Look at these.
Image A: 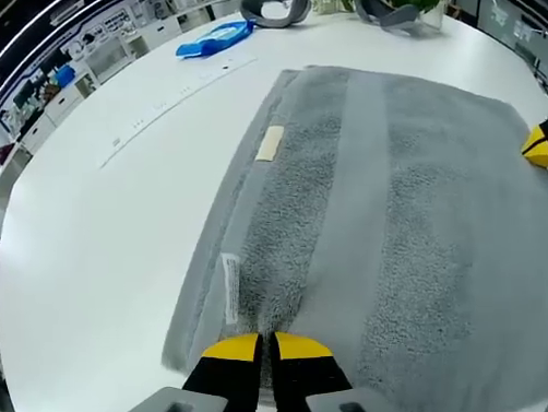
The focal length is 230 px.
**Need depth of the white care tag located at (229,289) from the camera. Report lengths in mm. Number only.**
124

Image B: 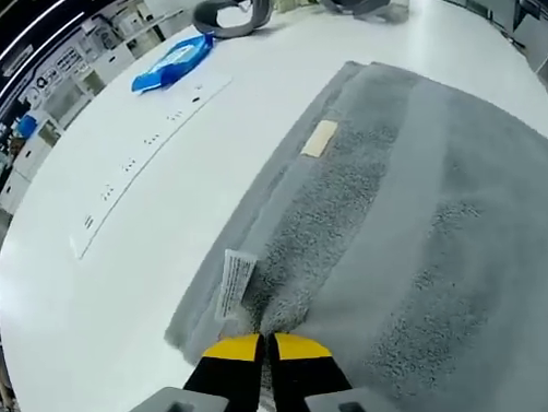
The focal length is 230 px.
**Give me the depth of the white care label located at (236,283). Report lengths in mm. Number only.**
123

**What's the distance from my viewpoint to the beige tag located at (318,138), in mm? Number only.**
178

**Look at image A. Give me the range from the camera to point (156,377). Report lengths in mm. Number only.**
108

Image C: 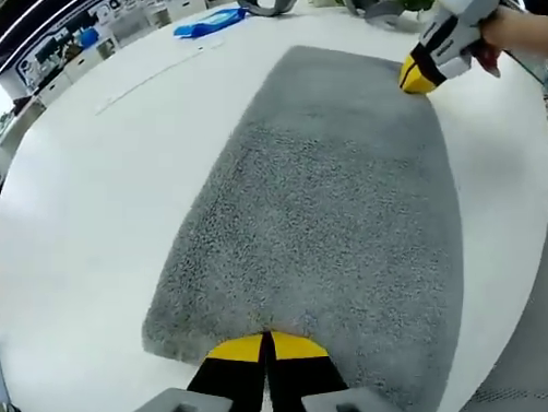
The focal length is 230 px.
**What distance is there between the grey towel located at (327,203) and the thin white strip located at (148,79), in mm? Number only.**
390

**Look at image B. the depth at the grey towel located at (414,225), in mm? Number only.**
121

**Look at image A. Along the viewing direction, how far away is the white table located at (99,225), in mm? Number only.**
191

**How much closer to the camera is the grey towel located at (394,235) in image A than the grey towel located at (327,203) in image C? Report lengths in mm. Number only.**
20

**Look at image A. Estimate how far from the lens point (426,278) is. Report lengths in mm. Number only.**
107

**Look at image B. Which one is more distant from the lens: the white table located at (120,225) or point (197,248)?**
white table located at (120,225)

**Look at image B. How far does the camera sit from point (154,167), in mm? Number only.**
217

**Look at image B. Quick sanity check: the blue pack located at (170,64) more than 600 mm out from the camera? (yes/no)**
No.

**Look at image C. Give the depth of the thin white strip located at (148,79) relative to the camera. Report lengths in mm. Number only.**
326

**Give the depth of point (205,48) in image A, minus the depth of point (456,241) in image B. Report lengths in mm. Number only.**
265

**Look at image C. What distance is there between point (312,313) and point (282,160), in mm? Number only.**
107

